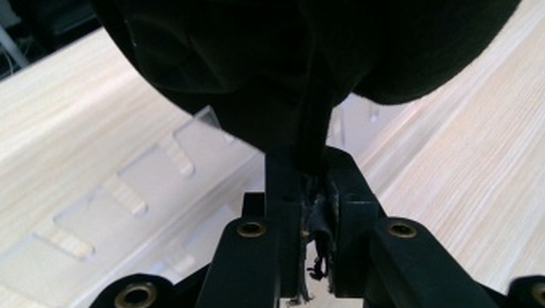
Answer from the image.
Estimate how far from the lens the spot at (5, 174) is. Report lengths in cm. 30.1 cm
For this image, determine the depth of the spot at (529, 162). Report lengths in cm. 24.2 cm
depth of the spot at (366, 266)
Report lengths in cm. 8.3 cm
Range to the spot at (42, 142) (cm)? 32.0 cm
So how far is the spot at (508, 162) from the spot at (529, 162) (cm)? 1.4 cm
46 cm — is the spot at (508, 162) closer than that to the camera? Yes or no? Yes
